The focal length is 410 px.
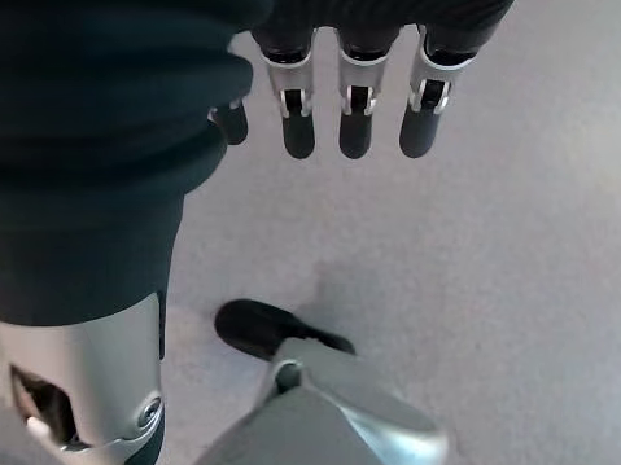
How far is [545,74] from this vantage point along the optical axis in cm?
63.0

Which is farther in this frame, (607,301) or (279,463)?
(607,301)

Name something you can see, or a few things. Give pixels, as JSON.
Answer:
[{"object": "grey floor", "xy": [591, 233]}]

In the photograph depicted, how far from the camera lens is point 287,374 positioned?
0.323m

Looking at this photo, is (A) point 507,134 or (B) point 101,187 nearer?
(B) point 101,187

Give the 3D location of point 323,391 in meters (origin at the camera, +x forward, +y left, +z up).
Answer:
(0.294, -0.010, -0.115)

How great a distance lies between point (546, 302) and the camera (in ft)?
1.877

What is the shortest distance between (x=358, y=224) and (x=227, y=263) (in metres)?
0.194

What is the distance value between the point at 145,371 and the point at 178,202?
0.157 feet

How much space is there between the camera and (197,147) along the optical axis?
0.074 metres

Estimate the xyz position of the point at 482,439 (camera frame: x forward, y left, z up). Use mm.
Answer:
(542, -229, -276)

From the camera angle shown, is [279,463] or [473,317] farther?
[473,317]

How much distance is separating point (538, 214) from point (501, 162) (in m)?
0.092

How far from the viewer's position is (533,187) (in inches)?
23.62

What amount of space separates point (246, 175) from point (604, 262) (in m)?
0.526

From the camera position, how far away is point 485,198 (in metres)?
0.597

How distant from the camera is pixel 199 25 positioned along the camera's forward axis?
62 millimetres

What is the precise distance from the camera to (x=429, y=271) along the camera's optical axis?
0.578 metres
